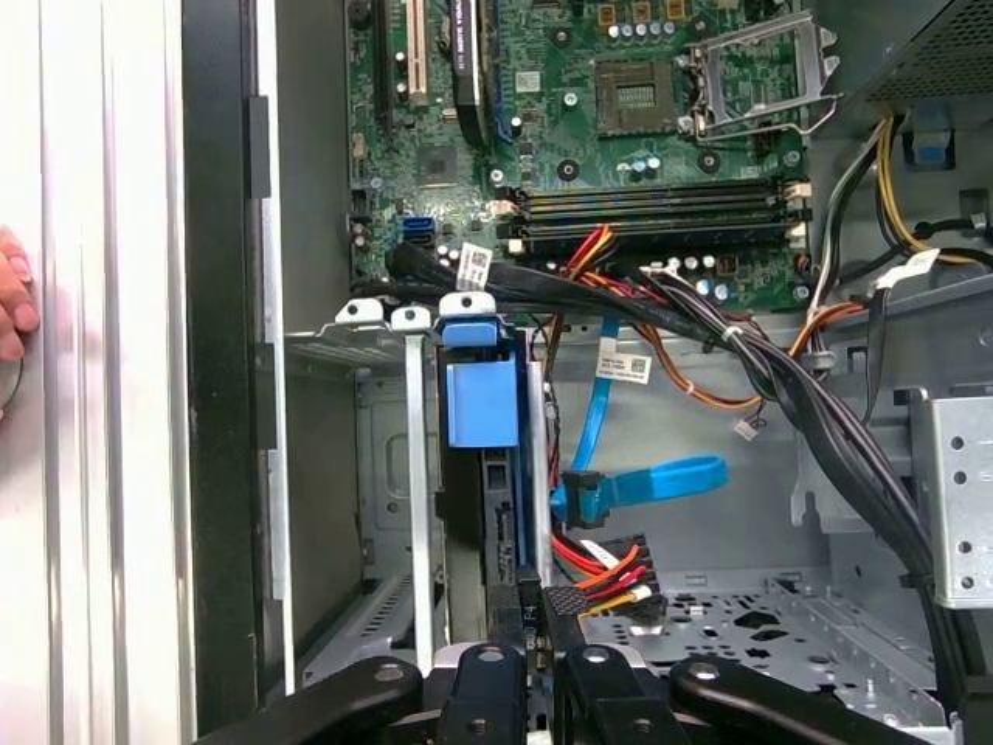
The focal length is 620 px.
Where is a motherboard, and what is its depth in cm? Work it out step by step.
Position in the image: (518, 124)
Edge pixels: (351, 155), (804, 155)
Size in pixels = 804 - 351 = 453 px
Real size: about 24.3 cm
Distance from the camera = focal length * real size / size in pixels = 620 * 24.3 / 453 = 33.3 cm
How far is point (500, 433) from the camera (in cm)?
18.9
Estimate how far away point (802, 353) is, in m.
0.303
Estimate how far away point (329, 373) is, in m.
0.299
